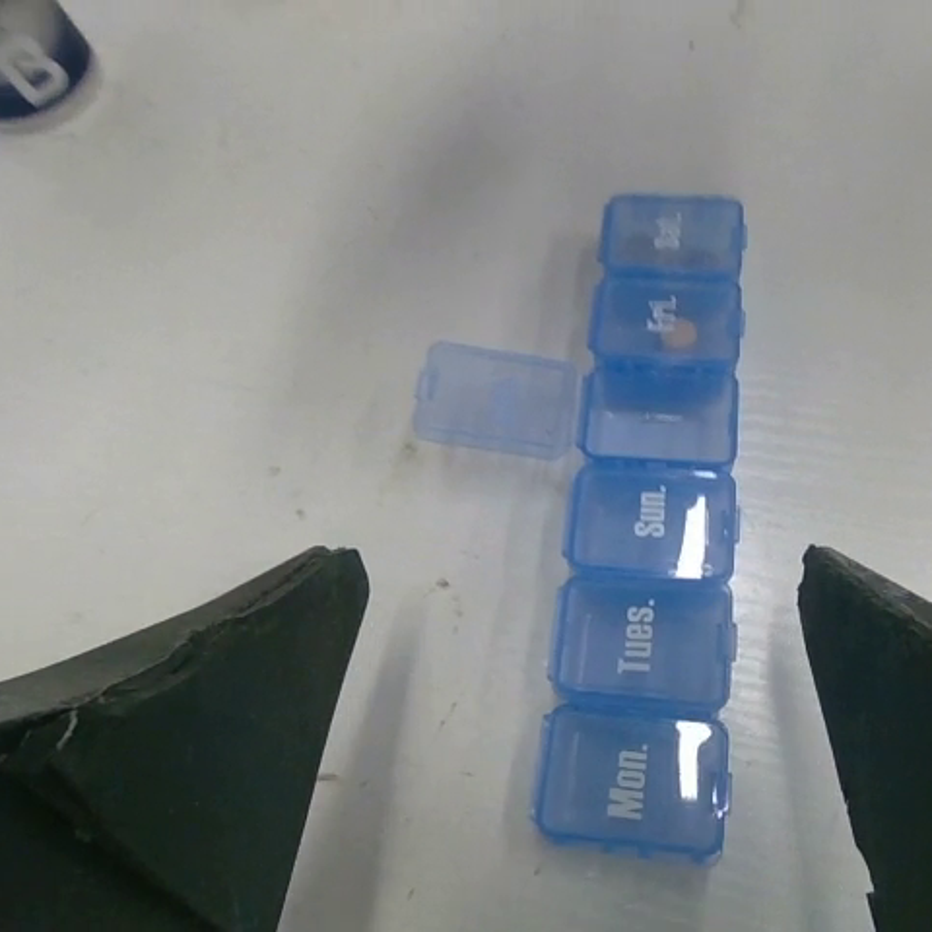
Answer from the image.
Give me the longest visible dimension of the pill organizer at (x=632, y=785). Measure in centimetres. Roughly is fine.
Answer:
Roughly 4 cm at its longest.
Please tell me the depth of the pill organizer at (x=632, y=785) as seen from the camera. Measure in centimetres. Roughly is fine.
Answer:
About 15 cm from the camera.
Depth estimate for the small bottle at (x=22, y=63), please. Measure in centimetres. Roughly is fine.
Answer:
I'd say 27 cm.
